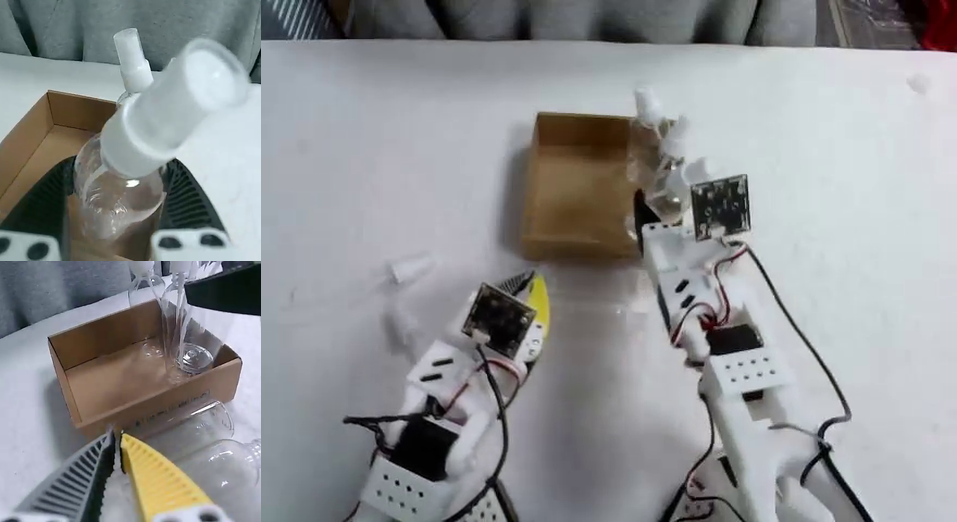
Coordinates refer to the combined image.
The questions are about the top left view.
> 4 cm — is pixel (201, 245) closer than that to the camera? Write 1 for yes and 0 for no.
0
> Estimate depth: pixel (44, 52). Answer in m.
0.463 m
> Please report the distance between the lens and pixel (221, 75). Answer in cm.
8.0 cm
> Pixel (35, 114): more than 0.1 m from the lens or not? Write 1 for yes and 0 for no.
1
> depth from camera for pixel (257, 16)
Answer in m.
0.364 m
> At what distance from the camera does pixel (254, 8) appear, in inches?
14.0 in
